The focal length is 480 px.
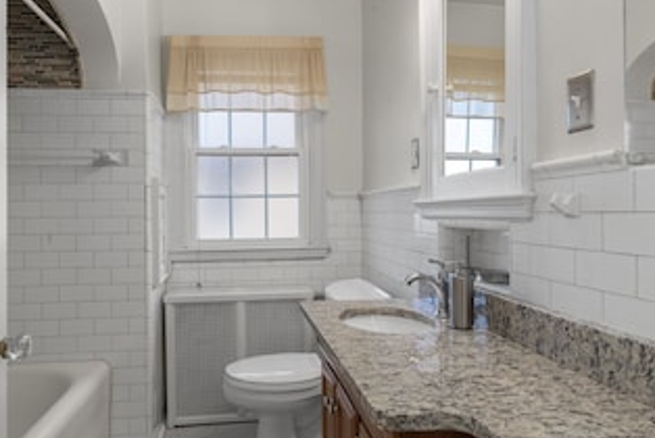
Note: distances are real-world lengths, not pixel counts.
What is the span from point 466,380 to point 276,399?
1.30m

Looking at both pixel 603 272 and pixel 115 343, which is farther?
pixel 115 343

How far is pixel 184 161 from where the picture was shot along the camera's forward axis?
10.0 feet

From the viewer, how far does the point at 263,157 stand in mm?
3245

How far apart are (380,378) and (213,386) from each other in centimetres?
192

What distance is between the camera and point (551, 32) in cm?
133

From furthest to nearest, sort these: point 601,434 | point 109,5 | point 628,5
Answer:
point 109,5 → point 628,5 → point 601,434

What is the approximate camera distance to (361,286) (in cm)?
272

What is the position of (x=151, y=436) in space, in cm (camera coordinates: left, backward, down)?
(94, -249, 114)

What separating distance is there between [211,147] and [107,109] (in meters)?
0.79

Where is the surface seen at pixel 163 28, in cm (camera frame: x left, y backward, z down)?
(107, -301, -123)

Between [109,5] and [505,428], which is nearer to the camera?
[505,428]

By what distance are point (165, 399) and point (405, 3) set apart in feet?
8.41

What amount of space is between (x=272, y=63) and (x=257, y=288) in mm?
1435

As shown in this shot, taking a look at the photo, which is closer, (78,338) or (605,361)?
(605,361)

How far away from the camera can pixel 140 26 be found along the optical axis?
2.48m

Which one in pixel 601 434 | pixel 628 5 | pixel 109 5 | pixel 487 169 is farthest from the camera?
pixel 109 5

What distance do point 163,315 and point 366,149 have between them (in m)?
1.65

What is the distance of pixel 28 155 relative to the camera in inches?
93.6

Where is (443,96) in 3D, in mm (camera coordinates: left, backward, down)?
(-437, -1928, -478)

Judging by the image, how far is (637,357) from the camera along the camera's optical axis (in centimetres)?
102

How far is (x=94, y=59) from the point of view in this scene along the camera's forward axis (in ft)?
7.89

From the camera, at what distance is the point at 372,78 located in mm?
3054
